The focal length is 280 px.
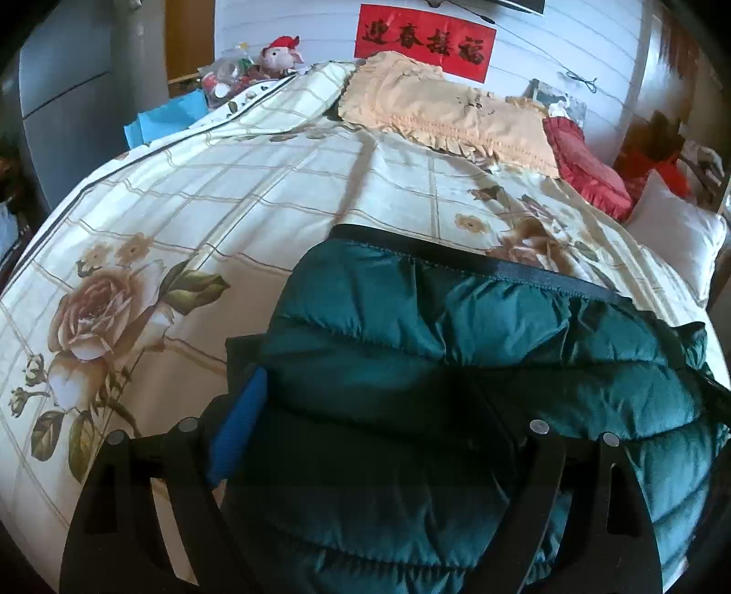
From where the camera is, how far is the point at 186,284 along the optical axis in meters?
0.210

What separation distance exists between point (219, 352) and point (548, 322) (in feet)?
0.666

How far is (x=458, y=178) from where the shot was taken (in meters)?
0.391

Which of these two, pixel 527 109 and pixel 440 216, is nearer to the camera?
pixel 440 216

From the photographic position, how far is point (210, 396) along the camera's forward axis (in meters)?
0.156

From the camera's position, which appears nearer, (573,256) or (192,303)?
(192,303)

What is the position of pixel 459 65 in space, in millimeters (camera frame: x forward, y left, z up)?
(696, -346, 827)

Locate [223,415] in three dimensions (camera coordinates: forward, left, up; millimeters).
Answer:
(75, 43, -36)

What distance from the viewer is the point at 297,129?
568 mm

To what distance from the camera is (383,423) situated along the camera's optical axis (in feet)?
0.331

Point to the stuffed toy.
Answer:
(278, 55)

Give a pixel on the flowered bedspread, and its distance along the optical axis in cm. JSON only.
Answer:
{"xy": [228, 219], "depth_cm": 27.3}

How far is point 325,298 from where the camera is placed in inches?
4.74

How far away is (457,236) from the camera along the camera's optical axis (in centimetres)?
28.7

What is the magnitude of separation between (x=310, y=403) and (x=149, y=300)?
0.195m

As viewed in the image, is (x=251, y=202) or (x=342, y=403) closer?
(x=342, y=403)

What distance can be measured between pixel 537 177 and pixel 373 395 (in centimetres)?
78.0

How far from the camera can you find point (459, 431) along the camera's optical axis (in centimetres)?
9.9

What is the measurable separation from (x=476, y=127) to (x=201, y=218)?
695mm
